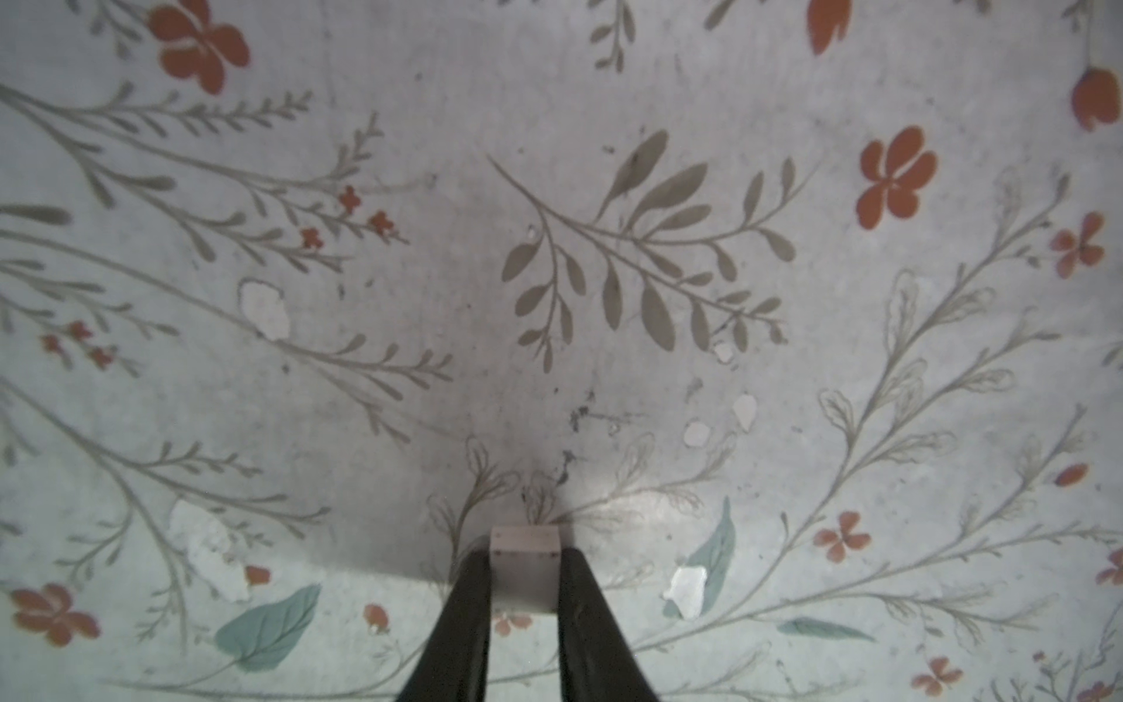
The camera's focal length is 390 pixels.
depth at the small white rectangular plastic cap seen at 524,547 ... 9 cm
